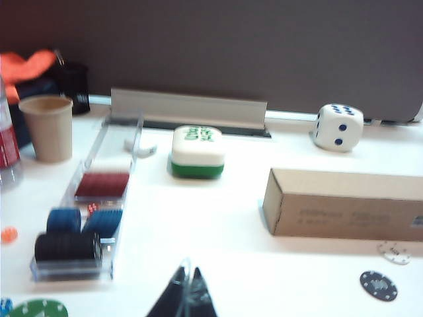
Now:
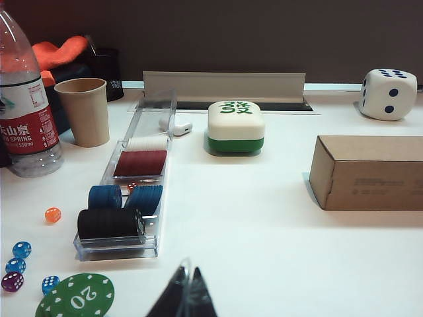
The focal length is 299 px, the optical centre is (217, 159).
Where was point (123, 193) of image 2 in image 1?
[82, 214]
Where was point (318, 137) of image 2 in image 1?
[272, 169]
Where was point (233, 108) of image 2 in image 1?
[197, 136]
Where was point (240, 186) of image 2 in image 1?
[199, 211]
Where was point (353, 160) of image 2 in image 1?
[298, 192]
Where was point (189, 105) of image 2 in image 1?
[155, 125]
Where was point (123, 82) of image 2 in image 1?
[90, 98]
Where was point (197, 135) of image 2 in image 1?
[161, 156]
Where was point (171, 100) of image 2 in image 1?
[137, 121]
